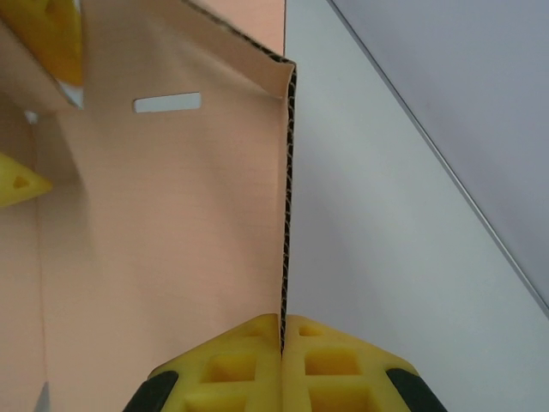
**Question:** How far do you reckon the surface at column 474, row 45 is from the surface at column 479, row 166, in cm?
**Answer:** 15.8 cm

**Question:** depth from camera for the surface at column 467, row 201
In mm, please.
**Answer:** 463 mm

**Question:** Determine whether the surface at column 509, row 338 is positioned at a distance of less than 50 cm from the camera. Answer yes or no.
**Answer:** Yes

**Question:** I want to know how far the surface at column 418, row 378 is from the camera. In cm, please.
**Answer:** 6.1 cm

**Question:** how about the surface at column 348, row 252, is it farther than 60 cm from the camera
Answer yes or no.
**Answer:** No

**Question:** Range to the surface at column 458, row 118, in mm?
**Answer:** 463 mm

